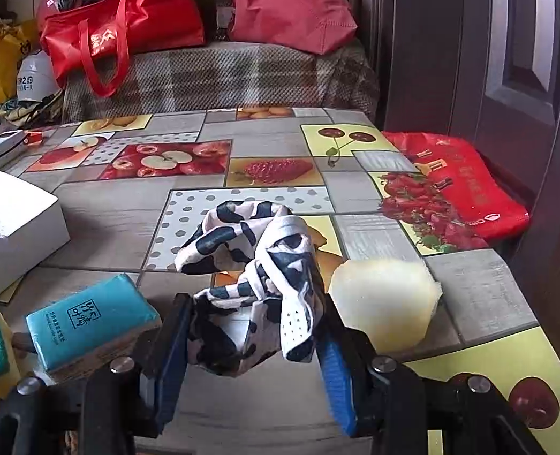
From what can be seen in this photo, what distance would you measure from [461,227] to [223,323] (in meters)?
0.25

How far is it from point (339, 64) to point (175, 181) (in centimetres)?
44.4

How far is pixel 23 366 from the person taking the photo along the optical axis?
0.14 meters

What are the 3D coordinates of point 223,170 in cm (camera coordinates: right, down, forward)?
(-6.4, -6.5, 37.0)

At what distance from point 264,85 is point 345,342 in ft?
2.10

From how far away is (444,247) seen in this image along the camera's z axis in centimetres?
24.8

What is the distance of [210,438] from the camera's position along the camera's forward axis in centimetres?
13.1

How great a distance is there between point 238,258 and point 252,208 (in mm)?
20

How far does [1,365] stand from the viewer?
11.6 cm

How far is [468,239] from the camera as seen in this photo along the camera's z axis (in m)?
0.25

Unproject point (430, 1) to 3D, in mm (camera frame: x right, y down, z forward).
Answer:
(338, -481, 537)

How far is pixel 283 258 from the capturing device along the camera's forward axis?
106 mm

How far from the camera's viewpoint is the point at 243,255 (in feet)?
0.40

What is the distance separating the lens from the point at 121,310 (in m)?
0.16

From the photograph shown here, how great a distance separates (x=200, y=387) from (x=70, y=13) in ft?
2.73

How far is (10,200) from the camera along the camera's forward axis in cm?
27.9

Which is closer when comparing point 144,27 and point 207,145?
point 207,145

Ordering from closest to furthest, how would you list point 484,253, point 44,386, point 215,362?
point 44,386 → point 215,362 → point 484,253

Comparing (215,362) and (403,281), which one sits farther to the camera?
(403,281)

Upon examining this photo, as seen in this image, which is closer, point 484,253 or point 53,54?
point 484,253

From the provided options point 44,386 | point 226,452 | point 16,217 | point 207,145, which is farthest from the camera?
point 207,145

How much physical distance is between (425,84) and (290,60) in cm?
30.9

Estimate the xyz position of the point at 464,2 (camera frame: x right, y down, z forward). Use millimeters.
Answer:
(430, -492, 526)
